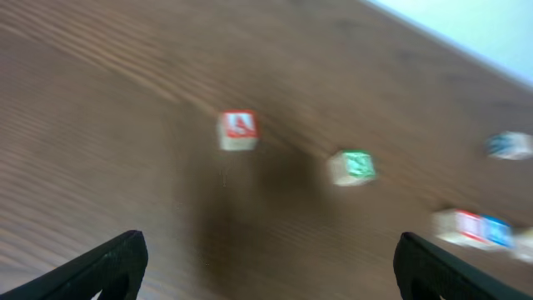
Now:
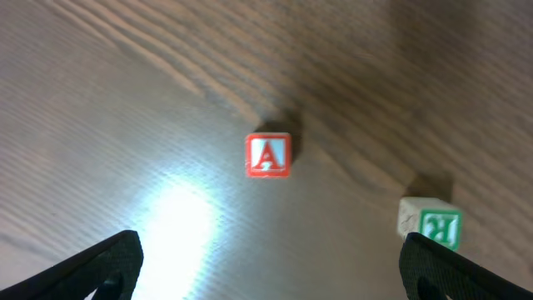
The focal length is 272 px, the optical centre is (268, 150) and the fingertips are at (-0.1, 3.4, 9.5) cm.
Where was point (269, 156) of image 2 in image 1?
[241, 124]
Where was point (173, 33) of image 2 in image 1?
[155, 65]
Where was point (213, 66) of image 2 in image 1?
[186, 85]
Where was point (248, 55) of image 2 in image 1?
[210, 79]
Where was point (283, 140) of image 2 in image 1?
[250, 114]
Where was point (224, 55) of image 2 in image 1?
[194, 79]
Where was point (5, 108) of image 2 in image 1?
out of view
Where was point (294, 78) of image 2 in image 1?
[243, 92]
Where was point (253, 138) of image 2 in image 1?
[228, 113]
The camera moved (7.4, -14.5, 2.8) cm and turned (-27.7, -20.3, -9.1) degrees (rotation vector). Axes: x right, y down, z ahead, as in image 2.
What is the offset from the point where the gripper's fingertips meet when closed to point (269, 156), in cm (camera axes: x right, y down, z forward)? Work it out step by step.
Same point in image 1: (241, 124)
Lens distortion: small
Corrected for the turn = (241, 124) rotated by (27.7, 20.3, 9.1) degrees = (363, -29)
Shift in y = -29 − 156 = -185 px
Pixels from centre = -29 − 150 = -179 px
Depth = (focal length × move down − pixels from centre × move ahead) ÷ shift = (272 × (-14.5) − (-179) × 2.8) ÷ (-185) = (-3944 − (-501.2)) ÷ (-185) = -3442.8 ÷ (-185) = 18.6 cm
Right of the camera = (x − centre x) × depth ÷ focal length = (269 − 268) × 18.6 ÷ 272 = 0.1 cm
Down from the camera = (y − centre y) × depth ÷ focal length = (156 − 150) × 18.6 ÷ 272 = 0.4 cm
From the fingertips = (right, down, depth) − fingertips = (0.1, 0.4, 18.6) − (-0.1, 3.4, 9.5) = (0.2, -3.0, 9.1) cm
Would the fingertips close on that exact spot? no
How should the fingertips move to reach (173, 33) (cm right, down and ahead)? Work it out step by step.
Same point in image 1: (155, 65)
Lens distortion: small
Corrected for the turn = (155, 65) rotated by (27.7, 20.3, 9.1) degrees = (270, -121)
Shift in y = -121 − 33 = -154 px
Pixels from centre = -121 − 150 = -271 px
Depth = (focal length × move down − pixels from centre × move ahead) ÷ shift = (272 × (-14.5) − (-271) × 2.8) ÷ (-154) = (-3944 − (-758.8)) ÷ (-154) = -3185.2 ÷ (-154) = 20.7 cm
Right of the camera = (x − centre x) × depth ÷ focal length = (173 − 268) × 20.7 ÷ 272 = -7.2 cm
Down from the camera = (y − centre y) × depth ÷ focal length = (33 − 150) × 20.7 ÷ 272 = -8.9 cm
From the fingertips = (right, down, depth) − fingertips = (-7.2, -8.9, 20.7) − (-0.1, 3.4, 9.5) = (-7.1, -12.3, 11.2) cm
Would the fingertips close on that exact spot? no
